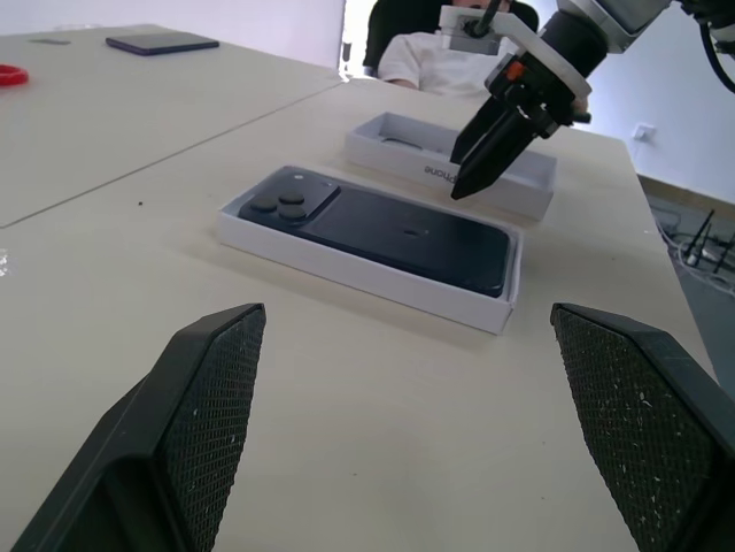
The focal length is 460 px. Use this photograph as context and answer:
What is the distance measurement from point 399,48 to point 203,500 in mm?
1222

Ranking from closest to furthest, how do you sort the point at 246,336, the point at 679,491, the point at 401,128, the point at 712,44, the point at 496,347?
the point at 679,491 → the point at 246,336 → the point at 496,347 → the point at 712,44 → the point at 401,128

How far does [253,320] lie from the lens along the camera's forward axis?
0.315 feet

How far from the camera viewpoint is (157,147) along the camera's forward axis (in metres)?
0.368

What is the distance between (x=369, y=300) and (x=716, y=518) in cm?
19.6

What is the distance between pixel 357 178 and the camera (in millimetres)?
383

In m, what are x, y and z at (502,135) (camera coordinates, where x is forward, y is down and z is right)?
(0.313, -0.100, 0.095)

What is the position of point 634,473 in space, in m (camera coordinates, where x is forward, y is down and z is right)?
(0.072, 0.031, 0.043)

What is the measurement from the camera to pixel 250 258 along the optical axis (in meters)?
0.263

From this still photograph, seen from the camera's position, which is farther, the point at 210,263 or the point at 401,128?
the point at 401,128

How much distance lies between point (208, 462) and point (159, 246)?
0.216m

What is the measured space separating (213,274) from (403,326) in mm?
107

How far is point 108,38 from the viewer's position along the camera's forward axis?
2.039 feet

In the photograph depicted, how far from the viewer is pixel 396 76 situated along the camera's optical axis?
1.119 metres

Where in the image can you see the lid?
(396, 146)

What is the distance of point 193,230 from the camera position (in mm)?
278

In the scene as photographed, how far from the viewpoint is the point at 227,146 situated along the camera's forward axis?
395 mm

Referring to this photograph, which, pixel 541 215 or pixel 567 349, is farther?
pixel 541 215
